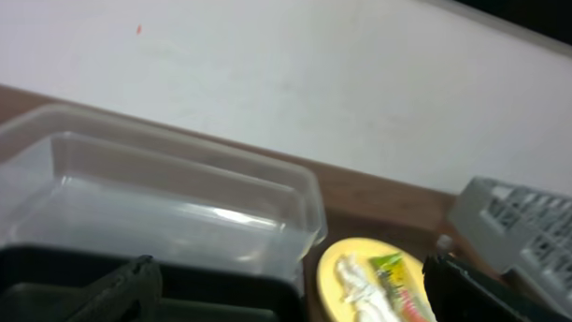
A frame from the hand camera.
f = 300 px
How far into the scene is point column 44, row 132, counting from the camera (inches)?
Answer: Around 12.9 in.
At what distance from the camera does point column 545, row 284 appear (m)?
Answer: Around 0.424 m.
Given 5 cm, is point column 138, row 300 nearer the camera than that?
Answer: No.
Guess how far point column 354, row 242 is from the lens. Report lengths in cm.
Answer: Around 42.6 cm.
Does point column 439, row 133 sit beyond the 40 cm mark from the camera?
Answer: Yes.
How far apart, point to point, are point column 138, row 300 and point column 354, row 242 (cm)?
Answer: Around 37.7 cm.
